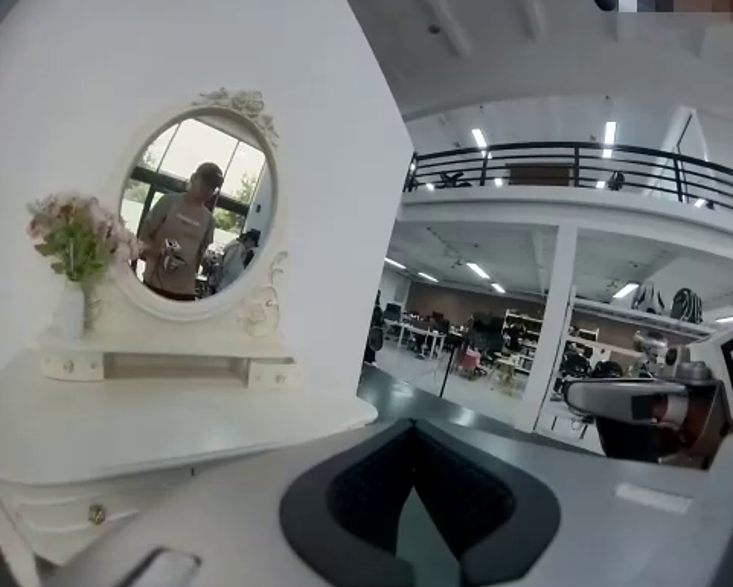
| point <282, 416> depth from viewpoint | 0.52 m |
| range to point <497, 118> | 3.48 m |
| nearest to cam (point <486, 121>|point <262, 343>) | point <262, 343> |
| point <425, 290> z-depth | 4.80 m |
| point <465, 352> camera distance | 4.54 m |
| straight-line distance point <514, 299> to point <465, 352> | 1.59 m |
